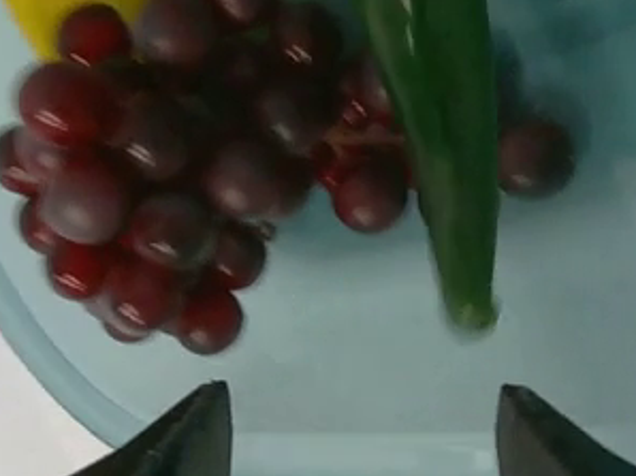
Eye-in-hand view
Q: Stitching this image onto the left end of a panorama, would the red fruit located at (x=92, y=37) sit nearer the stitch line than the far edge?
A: No.
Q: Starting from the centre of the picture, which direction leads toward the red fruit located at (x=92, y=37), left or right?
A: Left.
